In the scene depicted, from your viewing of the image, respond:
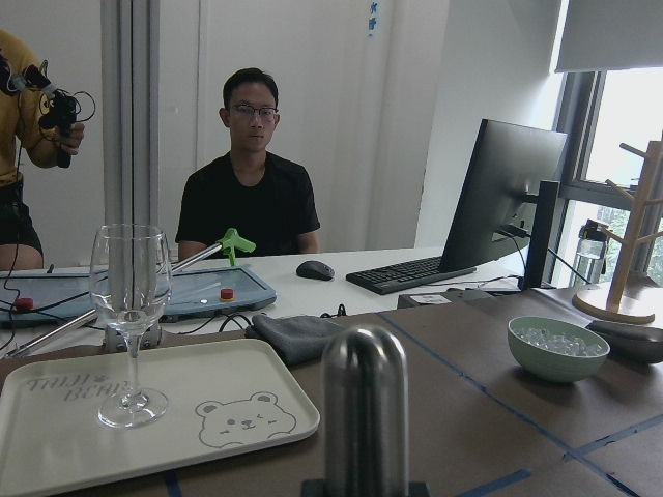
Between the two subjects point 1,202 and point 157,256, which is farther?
point 1,202

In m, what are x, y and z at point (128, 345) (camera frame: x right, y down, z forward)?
(-0.207, 0.096, 0.492)

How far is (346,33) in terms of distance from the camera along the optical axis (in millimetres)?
2675

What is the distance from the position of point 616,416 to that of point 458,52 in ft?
6.757

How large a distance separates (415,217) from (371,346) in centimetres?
238.8

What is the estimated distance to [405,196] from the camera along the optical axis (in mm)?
2510

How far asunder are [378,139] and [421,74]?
41.4 centimetres

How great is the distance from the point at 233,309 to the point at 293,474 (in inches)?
24.52

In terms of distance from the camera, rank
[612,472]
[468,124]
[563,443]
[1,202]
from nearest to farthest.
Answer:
[612,472]
[563,443]
[1,202]
[468,124]

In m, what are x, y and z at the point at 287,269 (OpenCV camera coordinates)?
(-0.129, 0.053, 1.391)

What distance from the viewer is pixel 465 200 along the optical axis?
0.952 m

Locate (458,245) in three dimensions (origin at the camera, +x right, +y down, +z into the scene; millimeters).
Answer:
(263, -11, 1005)

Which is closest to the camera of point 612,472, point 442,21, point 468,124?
point 612,472

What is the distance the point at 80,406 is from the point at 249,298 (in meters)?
0.567

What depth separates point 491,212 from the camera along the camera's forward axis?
1060 millimetres

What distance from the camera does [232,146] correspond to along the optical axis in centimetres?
166.5

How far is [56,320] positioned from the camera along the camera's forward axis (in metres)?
0.907

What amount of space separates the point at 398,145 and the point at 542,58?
91.3 centimetres

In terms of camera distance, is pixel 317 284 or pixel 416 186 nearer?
pixel 317 284

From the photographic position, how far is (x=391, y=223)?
2612 millimetres

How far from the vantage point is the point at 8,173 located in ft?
4.989

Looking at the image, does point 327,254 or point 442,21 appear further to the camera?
point 442,21

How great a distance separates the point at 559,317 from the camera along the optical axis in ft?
3.005
